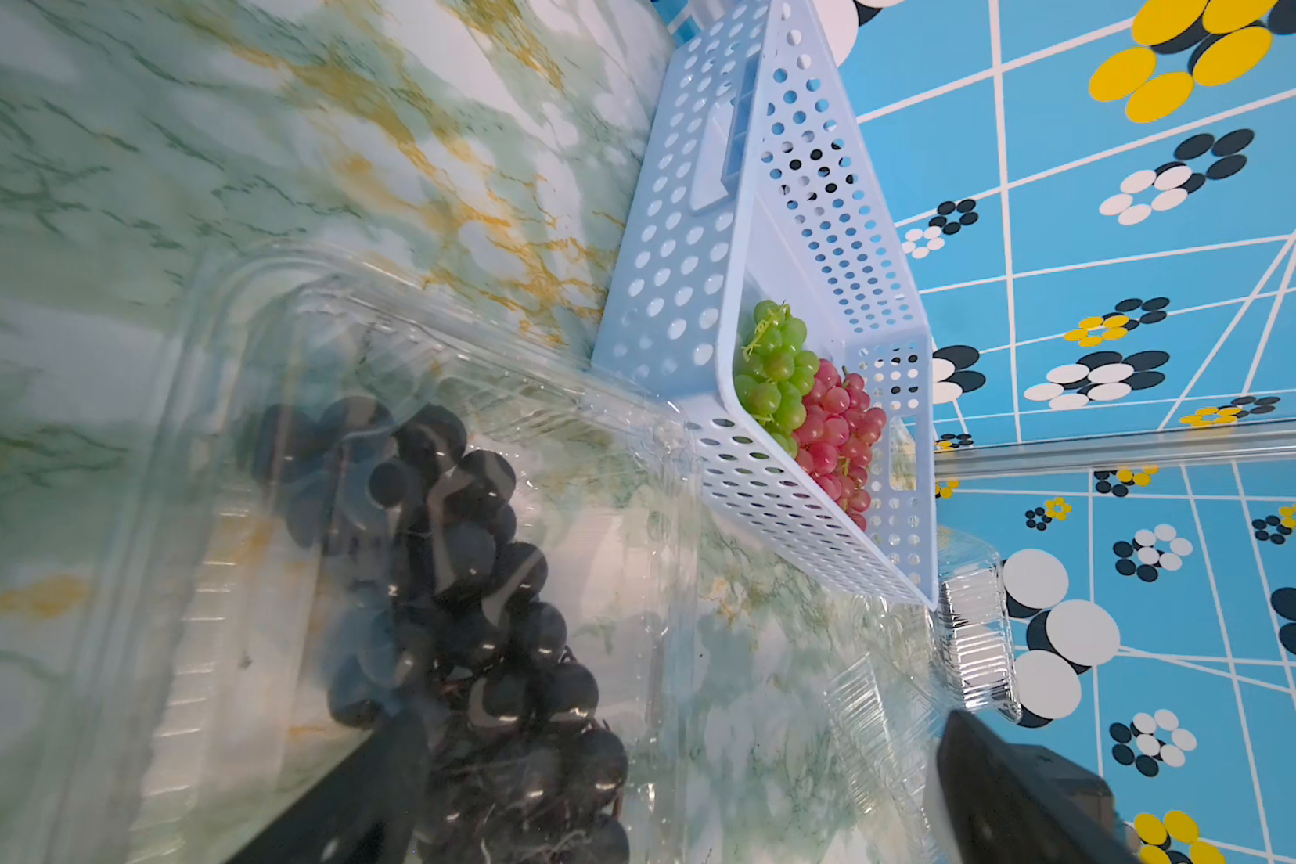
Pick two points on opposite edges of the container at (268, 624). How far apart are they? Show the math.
Real size ≈ 21.9 cm
Edges: (99, 587), (685, 620)
Size in the image = √((685 − 99)² + (620 − 587)²) = 587 px
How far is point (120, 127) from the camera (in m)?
0.12
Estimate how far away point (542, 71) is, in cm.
23.6
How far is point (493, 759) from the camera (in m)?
0.14
